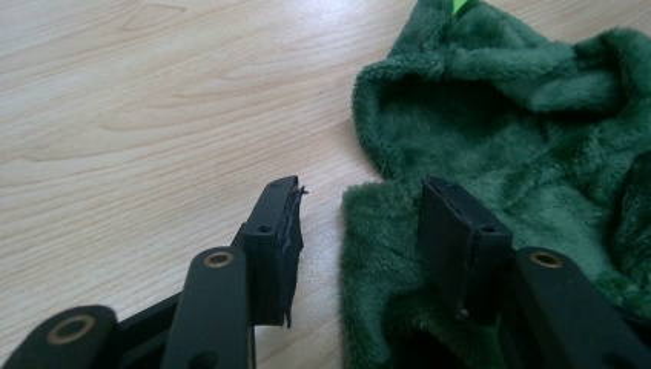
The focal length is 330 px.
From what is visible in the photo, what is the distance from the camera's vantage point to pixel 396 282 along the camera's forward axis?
9.0 centimetres

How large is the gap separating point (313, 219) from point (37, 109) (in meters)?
0.127

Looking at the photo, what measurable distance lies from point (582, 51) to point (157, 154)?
175 millimetres

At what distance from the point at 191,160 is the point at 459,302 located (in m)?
0.110

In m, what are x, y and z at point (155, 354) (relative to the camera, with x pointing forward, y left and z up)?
(0.059, 0.030, -0.030)

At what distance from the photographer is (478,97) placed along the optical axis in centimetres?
14.2

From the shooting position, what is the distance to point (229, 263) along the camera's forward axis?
6.6 centimetres

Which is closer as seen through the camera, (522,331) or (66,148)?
(522,331)

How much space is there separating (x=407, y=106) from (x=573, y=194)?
0.069 m

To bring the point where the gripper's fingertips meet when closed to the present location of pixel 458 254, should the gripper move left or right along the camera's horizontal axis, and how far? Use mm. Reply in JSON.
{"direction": "right", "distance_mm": 20}

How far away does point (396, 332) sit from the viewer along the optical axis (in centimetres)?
8.6

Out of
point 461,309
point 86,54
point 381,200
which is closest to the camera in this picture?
point 461,309

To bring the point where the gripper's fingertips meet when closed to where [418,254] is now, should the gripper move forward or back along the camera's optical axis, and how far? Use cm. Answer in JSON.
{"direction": "back", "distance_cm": 2.2}

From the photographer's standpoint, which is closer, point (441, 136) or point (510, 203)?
point (510, 203)

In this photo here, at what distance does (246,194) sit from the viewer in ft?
0.425

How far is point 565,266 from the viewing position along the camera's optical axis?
63 millimetres

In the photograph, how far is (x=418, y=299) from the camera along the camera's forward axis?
8.6cm

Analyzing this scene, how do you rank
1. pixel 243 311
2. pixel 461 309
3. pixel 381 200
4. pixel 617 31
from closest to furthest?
pixel 243 311, pixel 461 309, pixel 381 200, pixel 617 31

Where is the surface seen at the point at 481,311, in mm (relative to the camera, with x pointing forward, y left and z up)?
(74, -35, -28)

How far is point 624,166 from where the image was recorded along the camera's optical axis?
0.374ft

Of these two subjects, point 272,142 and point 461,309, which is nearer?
point 461,309

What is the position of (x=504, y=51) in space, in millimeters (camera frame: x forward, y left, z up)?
(115, -62, 46)

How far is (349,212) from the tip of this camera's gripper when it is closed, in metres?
0.003

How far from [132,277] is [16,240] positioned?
0.045 meters

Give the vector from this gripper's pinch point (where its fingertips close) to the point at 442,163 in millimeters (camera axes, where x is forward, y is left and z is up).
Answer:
(12, -35, 15)

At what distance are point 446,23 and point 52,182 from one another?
160mm

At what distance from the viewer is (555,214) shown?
117mm
